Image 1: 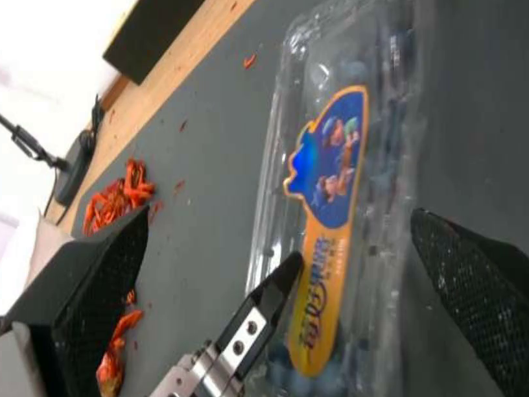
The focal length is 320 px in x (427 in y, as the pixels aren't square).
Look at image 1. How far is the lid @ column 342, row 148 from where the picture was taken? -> 0.204 m
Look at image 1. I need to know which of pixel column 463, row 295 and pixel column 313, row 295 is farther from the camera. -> pixel column 313, row 295
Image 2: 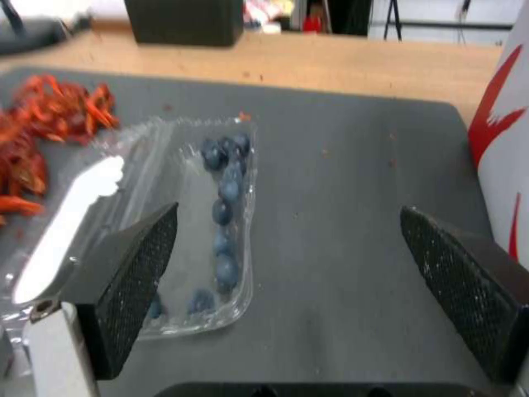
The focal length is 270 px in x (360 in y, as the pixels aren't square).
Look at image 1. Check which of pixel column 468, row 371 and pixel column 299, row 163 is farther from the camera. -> pixel column 299, row 163
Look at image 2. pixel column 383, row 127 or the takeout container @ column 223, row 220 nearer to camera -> the takeout container @ column 223, row 220
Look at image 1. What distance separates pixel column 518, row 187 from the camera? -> 0.154 m
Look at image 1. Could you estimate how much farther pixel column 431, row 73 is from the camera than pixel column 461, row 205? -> 0.037 m
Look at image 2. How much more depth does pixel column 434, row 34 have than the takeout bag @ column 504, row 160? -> 2.225 m
